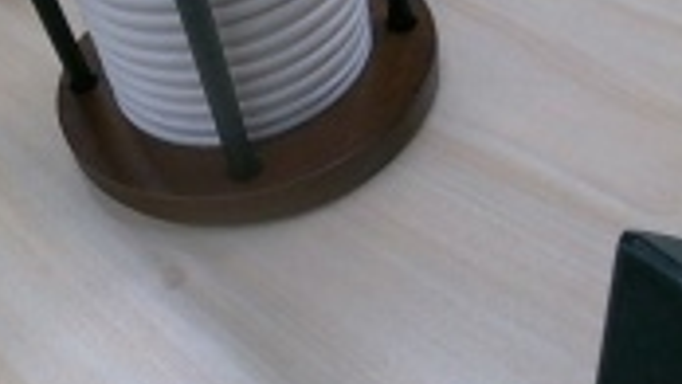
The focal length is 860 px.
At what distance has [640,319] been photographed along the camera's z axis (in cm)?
9.6

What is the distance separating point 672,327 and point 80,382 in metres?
0.137

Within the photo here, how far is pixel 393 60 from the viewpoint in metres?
0.228

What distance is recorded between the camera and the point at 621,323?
0.327 feet

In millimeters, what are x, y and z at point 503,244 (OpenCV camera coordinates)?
(36, 12, 201)

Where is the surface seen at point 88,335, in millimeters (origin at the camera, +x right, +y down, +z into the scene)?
(-60, 34, 196)

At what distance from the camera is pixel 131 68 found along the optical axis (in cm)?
20.2

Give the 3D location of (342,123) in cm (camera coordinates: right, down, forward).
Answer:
(0.0, -1.7, 21.3)

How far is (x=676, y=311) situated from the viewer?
0.295 ft

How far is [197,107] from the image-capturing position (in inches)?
7.99

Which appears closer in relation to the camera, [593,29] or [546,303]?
[546,303]

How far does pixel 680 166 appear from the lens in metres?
0.210

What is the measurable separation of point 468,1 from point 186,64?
0.326 ft

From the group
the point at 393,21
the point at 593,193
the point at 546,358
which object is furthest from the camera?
the point at 393,21

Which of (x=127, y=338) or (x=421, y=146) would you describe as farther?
(x=421, y=146)

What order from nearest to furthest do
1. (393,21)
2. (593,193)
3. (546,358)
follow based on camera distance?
1. (546,358)
2. (593,193)
3. (393,21)

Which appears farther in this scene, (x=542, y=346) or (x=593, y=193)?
(x=593, y=193)

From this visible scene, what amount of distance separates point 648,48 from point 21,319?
0.175 meters

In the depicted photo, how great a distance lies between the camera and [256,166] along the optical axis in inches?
8.02

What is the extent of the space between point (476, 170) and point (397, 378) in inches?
2.36

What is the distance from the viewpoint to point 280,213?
0.208 meters

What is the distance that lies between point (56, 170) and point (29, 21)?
0.250ft

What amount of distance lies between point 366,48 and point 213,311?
0.261 feet
